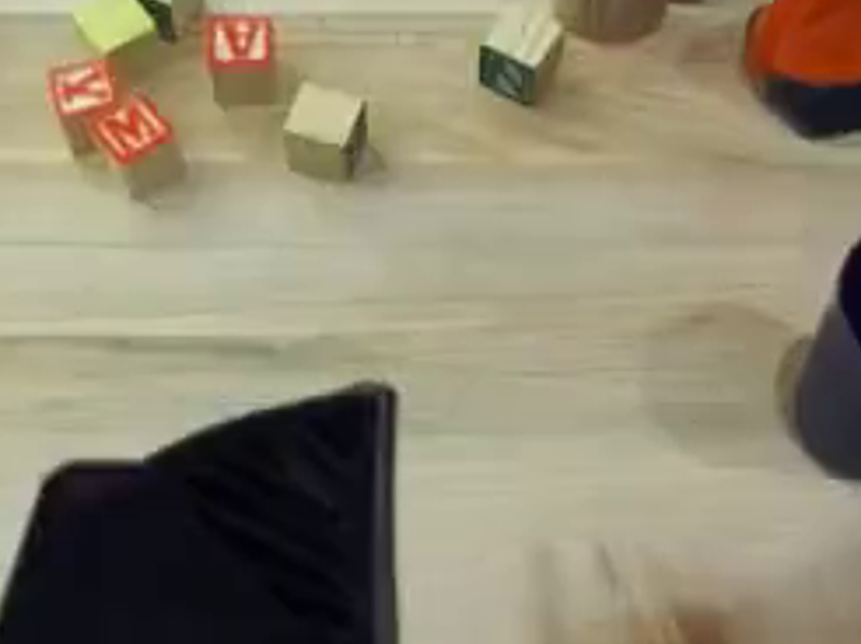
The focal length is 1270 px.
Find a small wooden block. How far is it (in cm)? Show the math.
Location: (327, 120)
Opposite edges: (311, 177), (340, 91)
Apparent size = sqrt((340 - 311)**2 + (177 - 91)**2) = 91 px
True size ~ 4.2 cm
Depth = focal length * true size / apparent size = 1270 * 4.2 / 91 = 58.6 cm
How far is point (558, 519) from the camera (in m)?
0.519
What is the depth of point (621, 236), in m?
0.583
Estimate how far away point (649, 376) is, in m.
0.549
